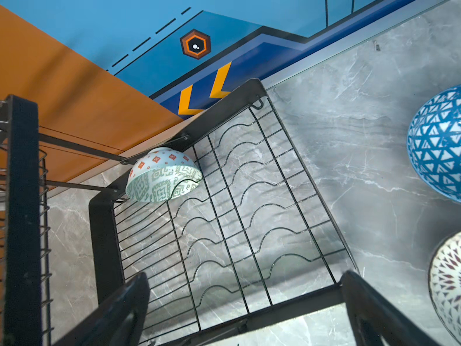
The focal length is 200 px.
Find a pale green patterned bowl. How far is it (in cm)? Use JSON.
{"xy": [159, 166], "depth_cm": 28.2}
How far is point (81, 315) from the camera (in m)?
0.454
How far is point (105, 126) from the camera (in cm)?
41.6
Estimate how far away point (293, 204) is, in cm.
29.3
